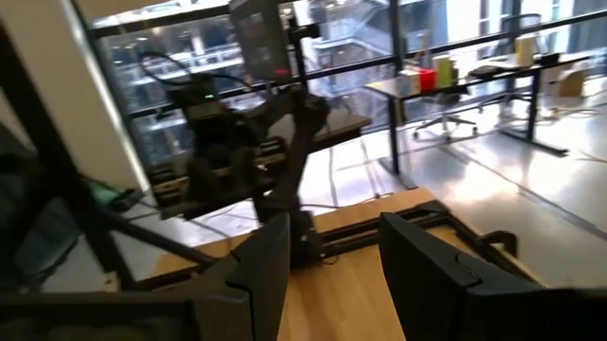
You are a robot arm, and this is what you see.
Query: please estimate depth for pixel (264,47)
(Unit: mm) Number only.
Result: 1090
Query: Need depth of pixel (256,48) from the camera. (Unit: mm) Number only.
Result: 1159
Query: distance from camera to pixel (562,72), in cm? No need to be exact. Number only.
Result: 367
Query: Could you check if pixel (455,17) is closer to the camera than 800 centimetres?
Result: Yep.
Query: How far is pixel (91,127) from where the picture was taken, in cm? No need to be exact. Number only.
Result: 313
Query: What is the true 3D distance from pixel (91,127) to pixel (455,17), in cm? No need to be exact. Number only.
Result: 422
